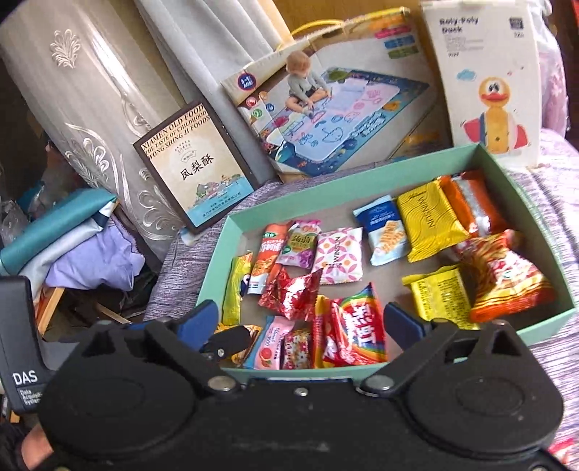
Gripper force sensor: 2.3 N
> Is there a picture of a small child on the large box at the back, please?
Yes, there is.
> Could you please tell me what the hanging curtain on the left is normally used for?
It is normally used to cover a window and block light.
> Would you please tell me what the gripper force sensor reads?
It reads 2.3 N.
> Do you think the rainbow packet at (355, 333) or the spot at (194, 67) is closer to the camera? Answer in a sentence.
Comparing the rainbow packet at (355, 333) and the spot at (194, 67), the smaller distance from the camera belongs to the rainbow packet at (355, 333).
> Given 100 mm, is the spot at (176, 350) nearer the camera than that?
yes
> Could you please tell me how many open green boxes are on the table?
Just one.
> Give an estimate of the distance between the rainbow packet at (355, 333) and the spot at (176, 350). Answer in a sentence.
The real-world distance between the rainbow packet at (355, 333) and the spot at (176, 350) is approximately 191 mm.
